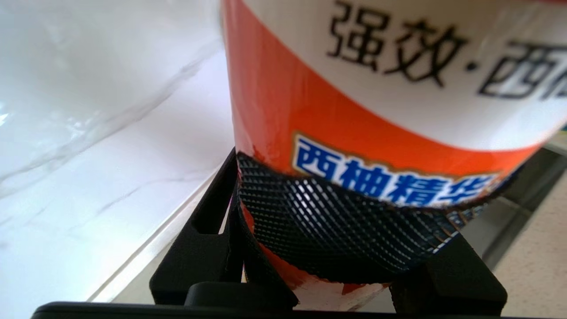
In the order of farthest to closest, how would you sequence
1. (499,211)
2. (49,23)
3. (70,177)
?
(499,211), (70,177), (49,23)

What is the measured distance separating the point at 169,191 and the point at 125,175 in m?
0.10

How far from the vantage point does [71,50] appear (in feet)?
1.25

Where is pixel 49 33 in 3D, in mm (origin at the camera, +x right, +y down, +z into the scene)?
(-298, -164, 359)

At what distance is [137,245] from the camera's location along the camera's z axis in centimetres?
61.0

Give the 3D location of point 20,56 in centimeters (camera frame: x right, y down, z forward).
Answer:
(-32.8, -13.2, 35.2)

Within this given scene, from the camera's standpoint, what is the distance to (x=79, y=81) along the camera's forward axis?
0.41 meters

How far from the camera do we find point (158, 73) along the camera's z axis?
47.4cm

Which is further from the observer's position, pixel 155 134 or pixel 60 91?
pixel 155 134

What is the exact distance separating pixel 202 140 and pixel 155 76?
0.16m

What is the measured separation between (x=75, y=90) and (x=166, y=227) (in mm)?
340

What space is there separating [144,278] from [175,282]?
654mm

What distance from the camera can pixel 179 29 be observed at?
1.513ft

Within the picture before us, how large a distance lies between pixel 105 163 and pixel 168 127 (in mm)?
122

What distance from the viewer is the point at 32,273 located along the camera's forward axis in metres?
0.49

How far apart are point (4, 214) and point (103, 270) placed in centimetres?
22.2

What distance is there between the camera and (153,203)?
58.9 centimetres

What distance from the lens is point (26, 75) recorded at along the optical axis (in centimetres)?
36.4

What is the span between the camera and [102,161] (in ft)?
1.57

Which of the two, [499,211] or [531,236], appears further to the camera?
[499,211]

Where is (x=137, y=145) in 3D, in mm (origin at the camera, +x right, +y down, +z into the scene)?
(-262, -31, 508)

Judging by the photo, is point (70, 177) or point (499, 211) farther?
point (499, 211)

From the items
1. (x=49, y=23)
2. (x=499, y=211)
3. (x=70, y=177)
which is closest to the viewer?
(x=49, y=23)
